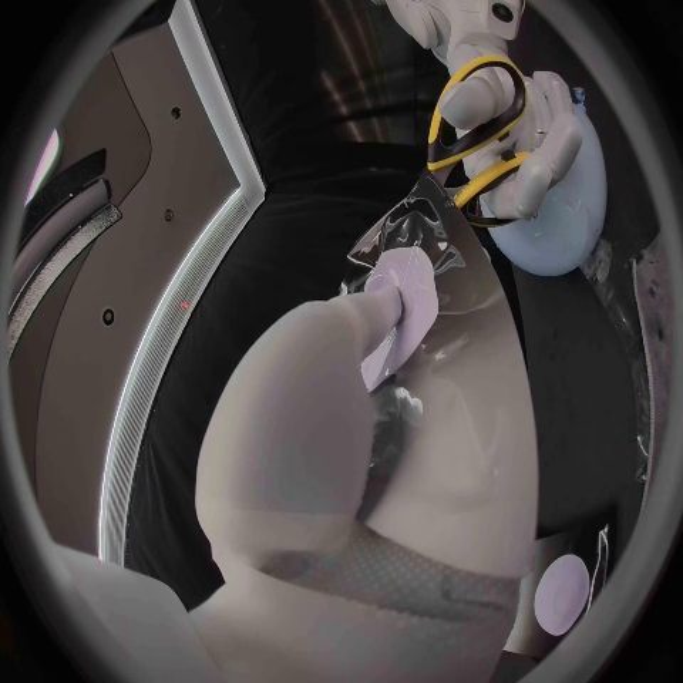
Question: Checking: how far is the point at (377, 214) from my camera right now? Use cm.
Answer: 95 centimeters

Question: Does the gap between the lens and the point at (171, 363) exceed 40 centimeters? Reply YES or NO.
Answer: YES

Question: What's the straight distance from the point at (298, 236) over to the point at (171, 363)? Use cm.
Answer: 109 centimeters

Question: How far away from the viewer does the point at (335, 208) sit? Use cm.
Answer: 107 centimeters

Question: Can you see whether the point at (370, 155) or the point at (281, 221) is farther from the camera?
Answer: The point at (281, 221)

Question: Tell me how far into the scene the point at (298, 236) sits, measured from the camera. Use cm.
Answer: 106 centimeters

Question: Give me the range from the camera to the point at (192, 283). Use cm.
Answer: 109 centimeters

